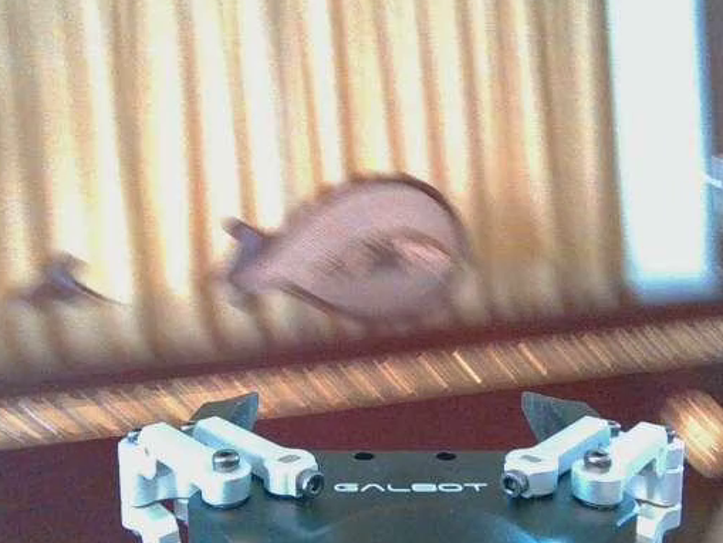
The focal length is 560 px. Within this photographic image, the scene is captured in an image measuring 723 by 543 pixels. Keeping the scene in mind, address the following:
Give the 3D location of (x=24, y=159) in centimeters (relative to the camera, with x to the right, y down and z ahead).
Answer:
(-117.5, -39.0, 193.4)

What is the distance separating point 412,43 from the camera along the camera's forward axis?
2.00 m

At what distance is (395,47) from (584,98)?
71.4 cm

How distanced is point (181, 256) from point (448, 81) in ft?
3.78

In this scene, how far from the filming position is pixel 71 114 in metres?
1.94

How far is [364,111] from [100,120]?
0.93 metres

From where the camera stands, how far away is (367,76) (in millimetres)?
2007

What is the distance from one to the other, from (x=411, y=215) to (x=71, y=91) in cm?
127.6

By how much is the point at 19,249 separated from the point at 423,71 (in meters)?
1.57

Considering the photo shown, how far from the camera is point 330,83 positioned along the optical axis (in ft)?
6.51

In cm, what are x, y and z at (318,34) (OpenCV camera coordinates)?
(-15.0, -84.1, 197.4)

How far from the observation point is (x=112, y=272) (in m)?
1.97

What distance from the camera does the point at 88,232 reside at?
1.96 m

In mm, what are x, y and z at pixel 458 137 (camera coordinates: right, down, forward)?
(354, -491, 2031)

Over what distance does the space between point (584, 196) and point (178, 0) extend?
161.2 cm

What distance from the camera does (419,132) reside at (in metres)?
2.03

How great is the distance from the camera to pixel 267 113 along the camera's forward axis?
6.517ft

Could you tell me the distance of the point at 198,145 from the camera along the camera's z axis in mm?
1983
